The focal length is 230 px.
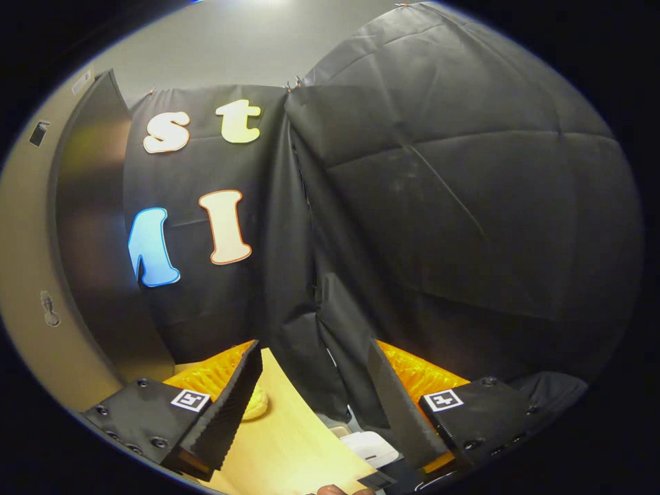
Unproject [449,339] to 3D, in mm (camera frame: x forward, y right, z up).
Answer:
(474, 321, -273)

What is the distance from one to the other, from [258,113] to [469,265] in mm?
1086

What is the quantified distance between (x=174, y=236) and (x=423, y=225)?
2.618 ft

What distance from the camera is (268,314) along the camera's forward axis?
0.909m

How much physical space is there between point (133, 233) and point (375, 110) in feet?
2.895

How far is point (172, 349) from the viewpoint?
61.4 centimetres

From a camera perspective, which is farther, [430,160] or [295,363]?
[295,363]

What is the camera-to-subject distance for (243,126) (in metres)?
0.799

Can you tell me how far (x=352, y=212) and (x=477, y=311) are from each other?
1.528 feet

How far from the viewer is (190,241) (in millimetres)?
691

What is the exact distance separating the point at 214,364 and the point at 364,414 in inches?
49.62

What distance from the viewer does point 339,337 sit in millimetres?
841

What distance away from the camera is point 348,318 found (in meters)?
0.815

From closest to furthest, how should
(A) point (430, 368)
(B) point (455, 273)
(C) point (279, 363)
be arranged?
(A) point (430, 368) < (B) point (455, 273) < (C) point (279, 363)

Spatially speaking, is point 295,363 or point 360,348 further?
point 295,363

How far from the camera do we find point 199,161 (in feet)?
2.298

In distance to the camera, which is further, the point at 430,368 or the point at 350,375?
the point at 350,375

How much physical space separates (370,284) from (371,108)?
59.7 centimetres

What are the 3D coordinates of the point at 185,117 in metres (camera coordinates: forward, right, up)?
(0.634, -0.607, 0.648)

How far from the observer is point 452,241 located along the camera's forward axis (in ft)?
1.331

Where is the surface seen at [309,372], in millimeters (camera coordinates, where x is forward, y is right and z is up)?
(933, -94, -713)

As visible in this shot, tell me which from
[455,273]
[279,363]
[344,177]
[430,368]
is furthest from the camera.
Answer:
[279,363]

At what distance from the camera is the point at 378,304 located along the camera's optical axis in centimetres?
67.6
